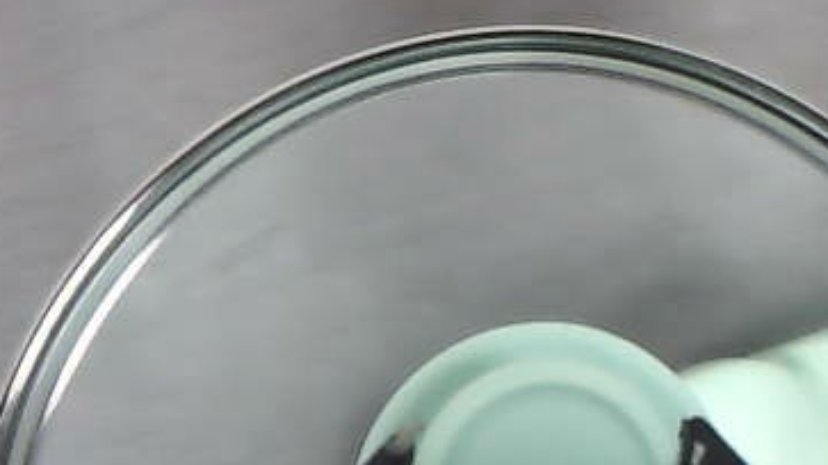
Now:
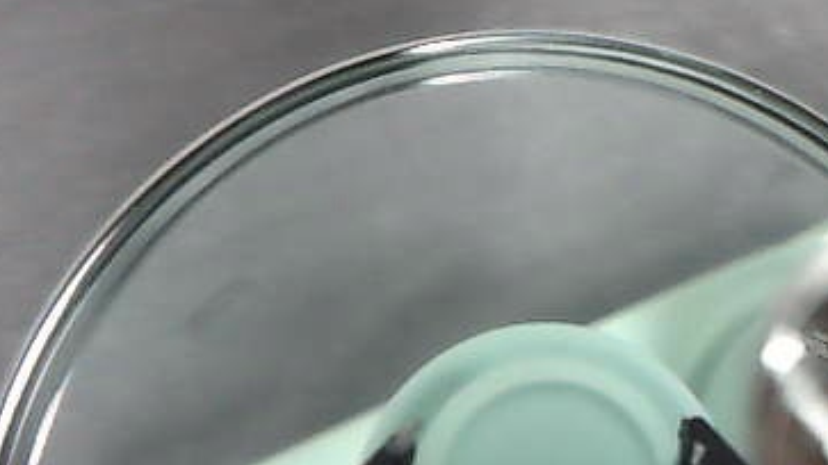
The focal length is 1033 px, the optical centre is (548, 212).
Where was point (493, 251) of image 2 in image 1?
[720, 248]
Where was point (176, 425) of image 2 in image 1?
hidden
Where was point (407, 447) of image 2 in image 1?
on the gripper
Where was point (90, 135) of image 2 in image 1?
hidden
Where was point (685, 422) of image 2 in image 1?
on the gripper
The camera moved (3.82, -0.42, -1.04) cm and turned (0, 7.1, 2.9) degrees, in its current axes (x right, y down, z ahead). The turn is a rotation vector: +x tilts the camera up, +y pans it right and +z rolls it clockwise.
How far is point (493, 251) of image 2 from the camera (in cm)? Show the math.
In image 1: (720, 248)
Lens distortion: small
With the camera's turn undone = (720, 248) rotated by (0, -7.1, -2.9) degrees = (592, 242)
Parallax in x = 592 - 493 = 99 px
Pixels from centre = 592 - 548 = 44 px
Depth = (focal length * move right - pixels from centre * move ahead) / parallax = (1033 * 3.82 - 44 * (-1.04)) / 99 = (3946.06 - (-45.76)) / 99 = 3991.82 / 99 = 40.3 cm
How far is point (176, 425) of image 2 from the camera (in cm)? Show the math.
In image 1: hidden, so can't triangulate
Estimated depth ≈ 37.4 cm
